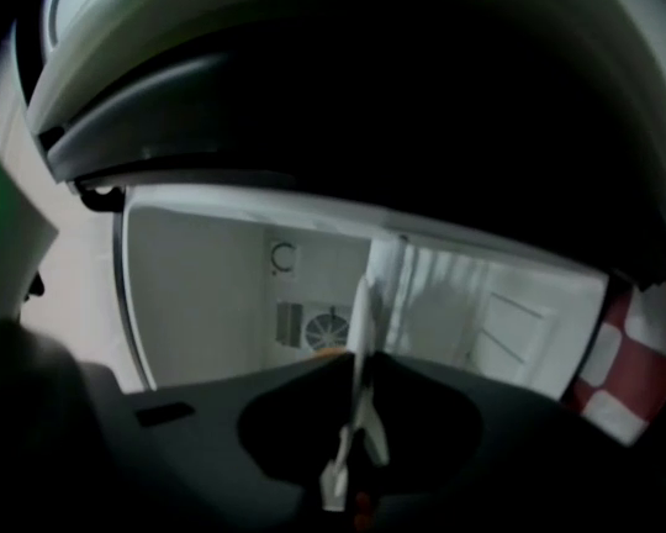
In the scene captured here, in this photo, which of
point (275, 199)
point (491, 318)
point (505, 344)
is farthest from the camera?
point (491, 318)

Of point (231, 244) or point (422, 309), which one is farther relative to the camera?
point (422, 309)

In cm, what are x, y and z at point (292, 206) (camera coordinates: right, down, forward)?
(-1.8, -2.7, 8.1)

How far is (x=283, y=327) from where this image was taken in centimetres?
32.5

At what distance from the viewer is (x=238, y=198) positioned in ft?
0.271

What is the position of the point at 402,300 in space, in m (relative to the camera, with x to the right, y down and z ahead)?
(0.115, 0.057, 0.292)

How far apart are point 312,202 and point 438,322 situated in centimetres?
31.3

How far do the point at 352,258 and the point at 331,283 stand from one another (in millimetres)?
53

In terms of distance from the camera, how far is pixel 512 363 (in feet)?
0.526

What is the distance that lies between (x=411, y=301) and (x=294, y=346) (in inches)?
8.88

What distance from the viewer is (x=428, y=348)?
0.298 meters

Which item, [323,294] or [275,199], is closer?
[275,199]

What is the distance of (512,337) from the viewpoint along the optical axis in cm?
17.2

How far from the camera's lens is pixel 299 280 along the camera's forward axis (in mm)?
305

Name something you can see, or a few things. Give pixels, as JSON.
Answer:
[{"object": "plate", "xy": [359, 323]}]

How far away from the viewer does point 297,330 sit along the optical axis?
0.322 meters

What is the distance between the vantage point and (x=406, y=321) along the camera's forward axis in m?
0.297

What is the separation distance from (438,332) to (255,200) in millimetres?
342
